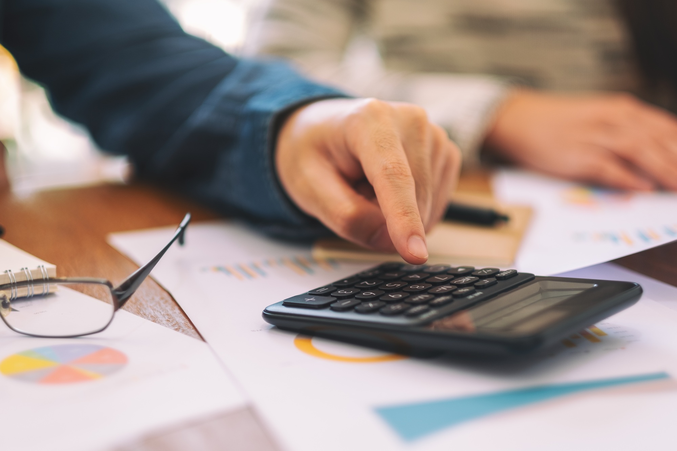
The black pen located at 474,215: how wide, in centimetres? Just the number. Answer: 1.0
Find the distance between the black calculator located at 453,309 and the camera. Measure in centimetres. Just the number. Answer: 27.3
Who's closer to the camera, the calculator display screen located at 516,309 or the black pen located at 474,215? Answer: calculator display screen
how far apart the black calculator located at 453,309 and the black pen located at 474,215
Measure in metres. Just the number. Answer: 0.184
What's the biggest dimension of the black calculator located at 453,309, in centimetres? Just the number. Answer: 13.7
